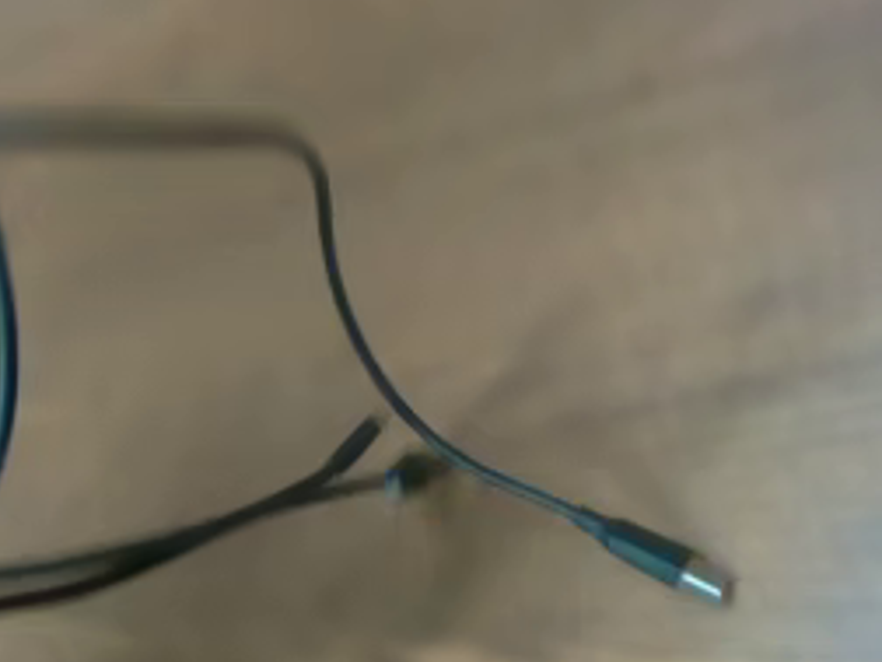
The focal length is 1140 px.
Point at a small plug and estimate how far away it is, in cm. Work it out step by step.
Position in the image: (645, 548)
Edges: (582, 523), (733, 590)
Size in the image = sqrt((733 - 582)^2 + (590 - 523)^2) = 165 px
Actual size ≈ 5.4 cm
Depth = focal length * actual size / size in the image = 1140 * 5.4 / 165 = 37.3 cm
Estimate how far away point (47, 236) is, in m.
0.684
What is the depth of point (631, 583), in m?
0.367
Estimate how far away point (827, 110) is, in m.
0.368
